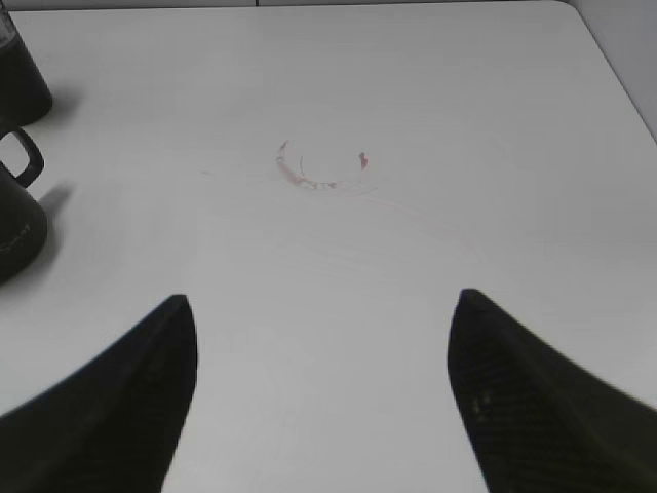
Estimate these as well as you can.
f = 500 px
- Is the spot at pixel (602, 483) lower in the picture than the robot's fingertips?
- Yes.
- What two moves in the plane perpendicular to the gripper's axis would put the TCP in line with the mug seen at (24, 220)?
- The alignment correction needed for the mug seen at (24, 220) in gripper coordinates is 8.5 in left and 3.0 in down.
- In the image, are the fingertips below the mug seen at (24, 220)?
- Yes.
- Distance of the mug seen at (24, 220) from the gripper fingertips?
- Right now, the mug seen at (24, 220) is 13.3 in from the gripper tips.
